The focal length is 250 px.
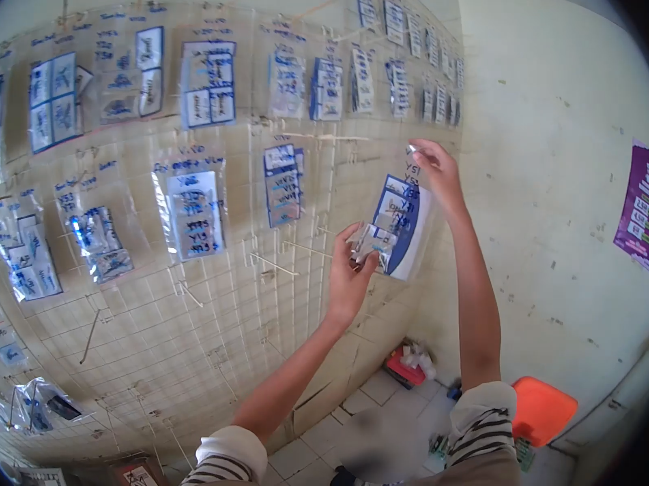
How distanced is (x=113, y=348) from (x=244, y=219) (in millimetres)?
397

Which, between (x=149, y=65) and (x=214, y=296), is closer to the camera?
(x=149, y=65)

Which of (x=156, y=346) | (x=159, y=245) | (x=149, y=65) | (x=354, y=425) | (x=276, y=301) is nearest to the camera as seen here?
(x=149, y=65)

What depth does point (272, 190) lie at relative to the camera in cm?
47.3

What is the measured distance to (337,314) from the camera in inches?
12.20

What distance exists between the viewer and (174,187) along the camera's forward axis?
1.088 feet

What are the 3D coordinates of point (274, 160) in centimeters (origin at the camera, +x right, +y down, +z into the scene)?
(-9.4, -15.5, 44.6)

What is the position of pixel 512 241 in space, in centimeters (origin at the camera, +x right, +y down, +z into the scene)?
(115.2, 0.4, 120.2)

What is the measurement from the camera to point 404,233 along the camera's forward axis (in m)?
0.357

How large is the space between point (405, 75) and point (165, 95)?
2.224 ft

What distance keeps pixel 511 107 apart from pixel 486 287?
4.255ft

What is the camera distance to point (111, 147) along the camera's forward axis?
243 mm

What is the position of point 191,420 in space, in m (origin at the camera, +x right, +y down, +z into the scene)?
(-0.411, 0.586, 0.567)

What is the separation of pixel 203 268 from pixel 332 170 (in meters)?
0.379

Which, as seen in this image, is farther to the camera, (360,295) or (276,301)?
(276,301)

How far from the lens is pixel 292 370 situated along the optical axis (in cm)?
29.0

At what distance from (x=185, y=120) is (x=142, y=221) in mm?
175

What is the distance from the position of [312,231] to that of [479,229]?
3.923ft

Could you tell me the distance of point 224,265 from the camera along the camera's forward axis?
18.91 inches

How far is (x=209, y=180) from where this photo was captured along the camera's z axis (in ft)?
1.171

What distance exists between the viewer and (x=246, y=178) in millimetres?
440

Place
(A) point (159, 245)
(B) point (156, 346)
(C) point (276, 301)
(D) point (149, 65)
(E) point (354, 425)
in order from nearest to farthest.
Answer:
(D) point (149, 65) < (A) point (159, 245) < (B) point (156, 346) < (C) point (276, 301) < (E) point (354, 425)

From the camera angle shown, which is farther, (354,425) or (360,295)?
(354,425)
